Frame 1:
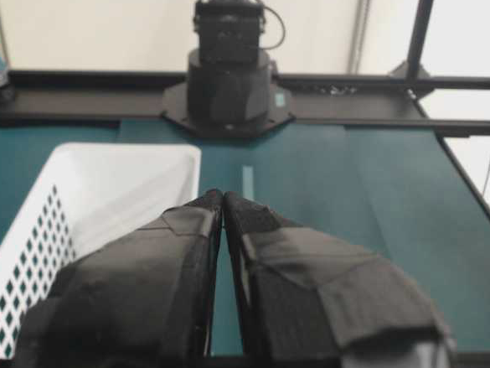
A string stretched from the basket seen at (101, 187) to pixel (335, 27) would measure 111 centimetres.
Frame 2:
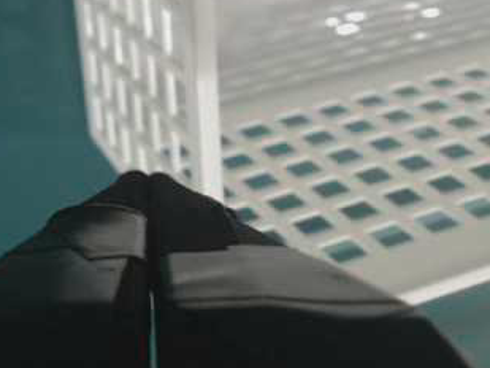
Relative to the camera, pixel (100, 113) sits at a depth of 32 centimetres.
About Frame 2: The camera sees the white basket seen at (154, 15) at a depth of 24 centimetres.
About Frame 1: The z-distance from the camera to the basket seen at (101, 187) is 52 centimetres.
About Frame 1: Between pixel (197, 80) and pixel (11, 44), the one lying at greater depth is pixel (11, 44).
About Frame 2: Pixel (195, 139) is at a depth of 23 centimetres.
